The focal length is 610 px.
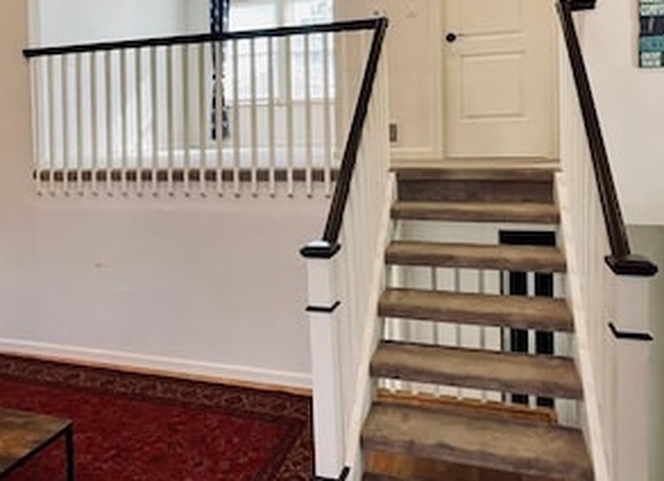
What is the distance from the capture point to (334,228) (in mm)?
2344

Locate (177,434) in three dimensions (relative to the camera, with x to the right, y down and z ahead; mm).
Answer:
(-844, 1011, 3340)

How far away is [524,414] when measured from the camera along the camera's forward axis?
3.45 meters

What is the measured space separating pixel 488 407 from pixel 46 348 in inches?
121

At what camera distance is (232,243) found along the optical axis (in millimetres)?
3979

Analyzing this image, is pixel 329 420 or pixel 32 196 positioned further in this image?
pixel 32 196

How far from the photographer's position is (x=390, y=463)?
3177 mm

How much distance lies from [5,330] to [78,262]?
84cm

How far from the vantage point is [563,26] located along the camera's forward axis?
2.98 meters

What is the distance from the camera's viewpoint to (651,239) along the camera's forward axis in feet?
13.0

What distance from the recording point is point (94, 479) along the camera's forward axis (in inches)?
114

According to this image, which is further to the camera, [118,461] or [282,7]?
[282,7]

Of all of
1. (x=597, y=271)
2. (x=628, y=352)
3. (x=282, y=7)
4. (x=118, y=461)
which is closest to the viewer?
(x=628, y=352)

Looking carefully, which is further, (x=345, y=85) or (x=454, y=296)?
(x=345, y=85)

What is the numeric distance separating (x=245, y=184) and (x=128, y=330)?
1353 mm

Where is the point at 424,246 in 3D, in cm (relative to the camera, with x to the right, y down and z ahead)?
(46, 1, 322)

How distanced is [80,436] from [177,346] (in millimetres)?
990

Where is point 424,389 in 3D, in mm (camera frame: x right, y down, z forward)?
(552, 896, 4036)

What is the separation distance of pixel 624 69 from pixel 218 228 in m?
2.53

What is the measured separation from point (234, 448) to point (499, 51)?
322 centimetres

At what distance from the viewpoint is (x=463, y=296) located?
3.05m

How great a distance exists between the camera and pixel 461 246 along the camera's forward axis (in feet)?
10.5

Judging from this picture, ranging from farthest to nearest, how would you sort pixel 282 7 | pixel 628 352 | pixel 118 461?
pixel 282 7 > pixel 118 461 > pixel 628 352
